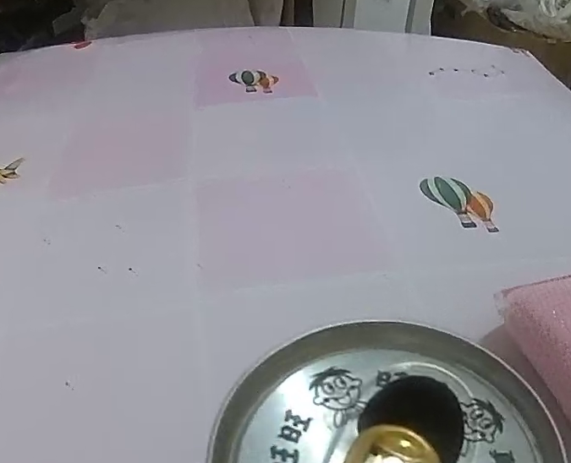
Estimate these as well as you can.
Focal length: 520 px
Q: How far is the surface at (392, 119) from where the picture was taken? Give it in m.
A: About 0.369 m.
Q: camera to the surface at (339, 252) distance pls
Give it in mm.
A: About 253 mm.
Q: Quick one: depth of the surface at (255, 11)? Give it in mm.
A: About 1287 mm.
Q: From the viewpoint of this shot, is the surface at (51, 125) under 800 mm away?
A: Yes.
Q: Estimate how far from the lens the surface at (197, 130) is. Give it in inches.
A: About 14.1 in.
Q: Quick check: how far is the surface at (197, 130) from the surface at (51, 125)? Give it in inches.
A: About 5.2 in.
